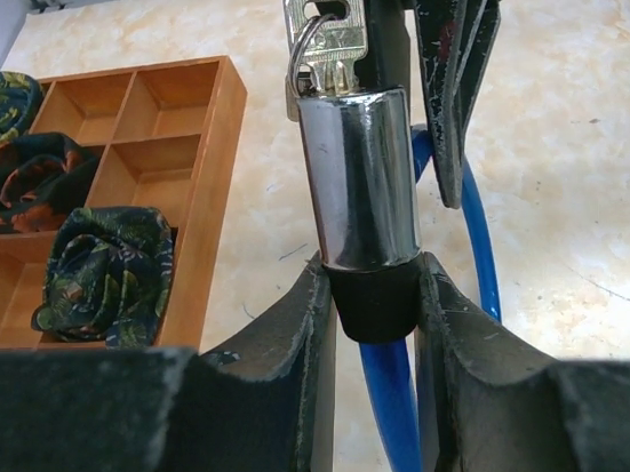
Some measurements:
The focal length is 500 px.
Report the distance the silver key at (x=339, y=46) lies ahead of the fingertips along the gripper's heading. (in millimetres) 18 mm
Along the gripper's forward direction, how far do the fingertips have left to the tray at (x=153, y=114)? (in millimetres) 286 mm
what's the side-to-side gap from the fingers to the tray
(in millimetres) 216 mm left
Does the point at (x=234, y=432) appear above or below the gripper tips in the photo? below
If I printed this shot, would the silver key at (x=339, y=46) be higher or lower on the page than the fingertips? higher
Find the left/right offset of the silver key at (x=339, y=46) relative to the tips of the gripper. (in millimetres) 9 mm left
